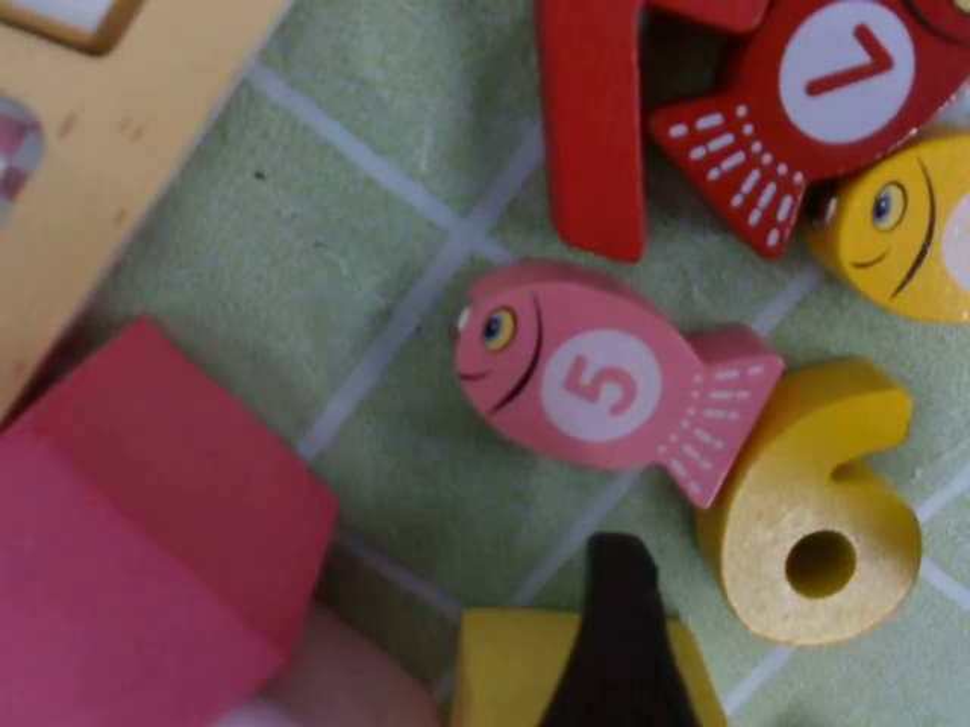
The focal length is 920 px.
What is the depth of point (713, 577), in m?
0.138
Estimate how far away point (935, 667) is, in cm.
14.7
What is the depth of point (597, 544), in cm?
11.0
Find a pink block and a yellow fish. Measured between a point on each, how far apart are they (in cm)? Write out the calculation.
Pink block: at (137, 532), depth ≈ 9.3 cm
Yellow fish: at (902, 227), depth ≈ 10.8 cm
Difference in the image plane ≈ 9.0 cm
Depth difference = 10.8 - 9.3 = 1.5 cm
Total distance = √(difference in the image plane² + depth difference²) = √(9.0² + 1.5²) = 9.1 cm
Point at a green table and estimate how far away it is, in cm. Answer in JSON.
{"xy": [409, 153], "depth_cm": 11.7}
